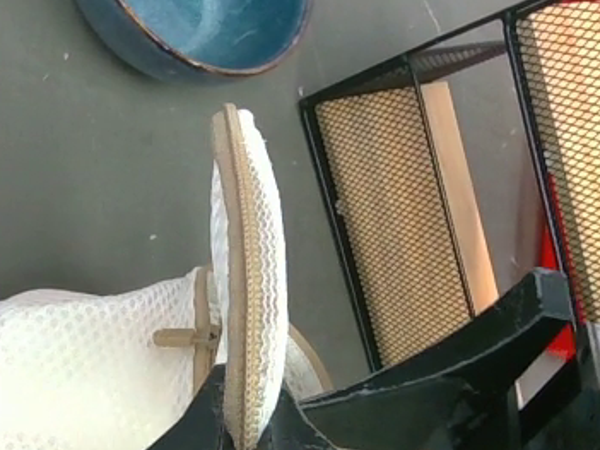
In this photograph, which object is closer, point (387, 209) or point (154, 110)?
point (154, 110)

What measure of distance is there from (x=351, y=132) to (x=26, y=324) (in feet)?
0.87

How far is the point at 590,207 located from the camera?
366mm

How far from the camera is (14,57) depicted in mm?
339

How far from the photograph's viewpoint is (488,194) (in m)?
0.61

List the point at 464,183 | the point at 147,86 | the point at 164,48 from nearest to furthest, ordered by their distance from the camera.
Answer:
the point at 164,48 → the point at 147,86 → the point at 464,183

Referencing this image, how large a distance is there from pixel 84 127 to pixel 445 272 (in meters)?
0.23

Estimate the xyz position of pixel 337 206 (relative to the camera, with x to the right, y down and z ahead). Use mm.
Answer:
(25, -12, 468)

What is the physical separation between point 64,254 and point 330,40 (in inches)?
10.34

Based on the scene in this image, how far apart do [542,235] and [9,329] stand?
0.55 meters

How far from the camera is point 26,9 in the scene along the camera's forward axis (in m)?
0.35

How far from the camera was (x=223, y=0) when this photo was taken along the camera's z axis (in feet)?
1.38

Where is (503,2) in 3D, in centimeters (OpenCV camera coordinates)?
(19.2, -20.9, 67.5)

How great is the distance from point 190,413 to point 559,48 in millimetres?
319

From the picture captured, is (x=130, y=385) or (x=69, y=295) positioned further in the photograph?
(x=69, y=295)

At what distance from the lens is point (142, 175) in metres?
0.38

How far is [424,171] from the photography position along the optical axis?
41.0cm

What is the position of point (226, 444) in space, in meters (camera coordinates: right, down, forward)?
(-0.011, 0.032, 0.095)

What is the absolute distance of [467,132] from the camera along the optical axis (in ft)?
1.98

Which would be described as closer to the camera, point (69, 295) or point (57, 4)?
point (69, 295)

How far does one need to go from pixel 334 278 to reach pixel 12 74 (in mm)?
243

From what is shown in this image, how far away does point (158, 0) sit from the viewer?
396mm

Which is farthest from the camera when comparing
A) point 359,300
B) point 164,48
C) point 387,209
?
point 359,300
